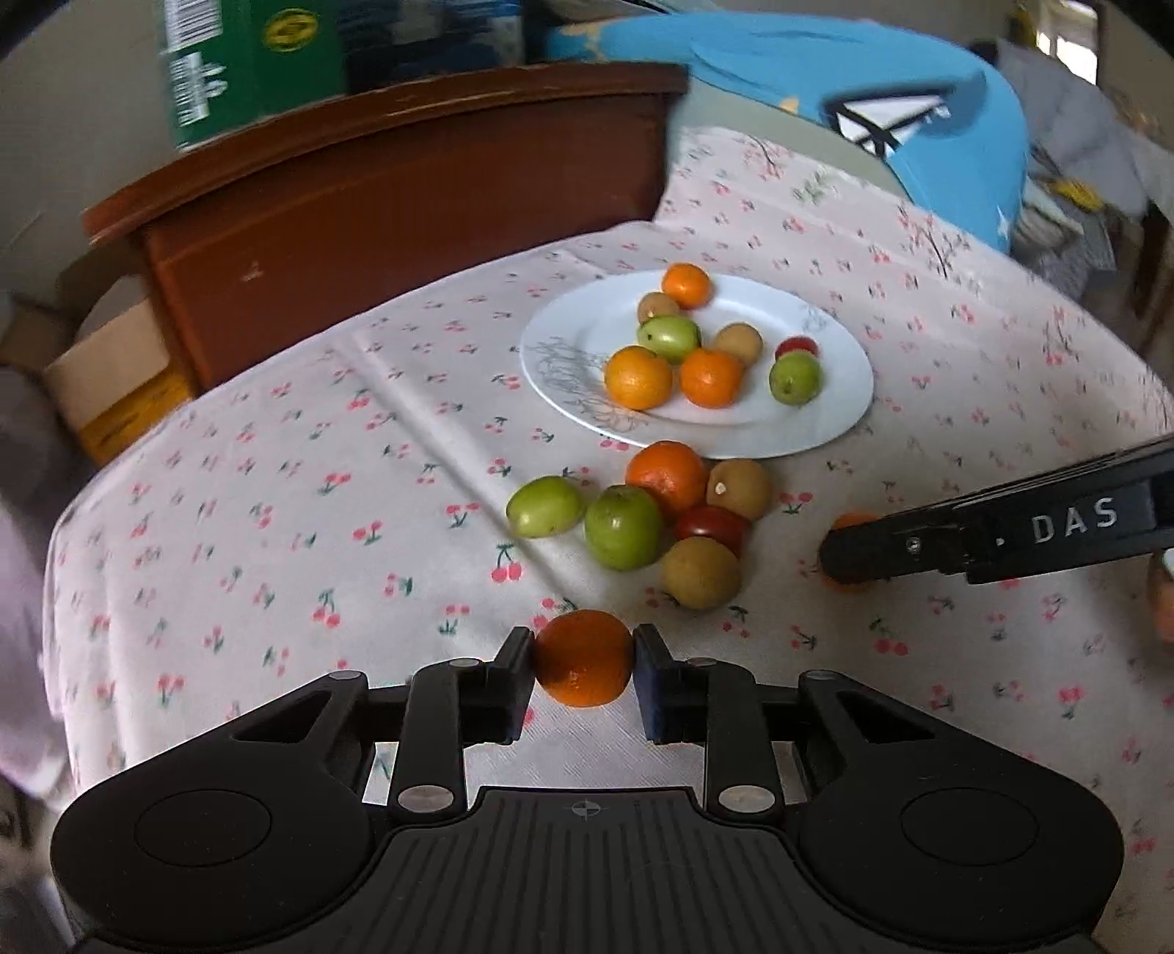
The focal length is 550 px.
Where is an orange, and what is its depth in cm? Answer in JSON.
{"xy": [585, 654], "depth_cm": 13.4}
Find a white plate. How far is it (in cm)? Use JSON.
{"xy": [569, 343], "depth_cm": 31.5}
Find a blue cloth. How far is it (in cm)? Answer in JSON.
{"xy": [963, 164], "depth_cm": 25.6}
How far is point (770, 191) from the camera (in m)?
0.391
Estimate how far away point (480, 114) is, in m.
0.321
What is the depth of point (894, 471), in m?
0.243
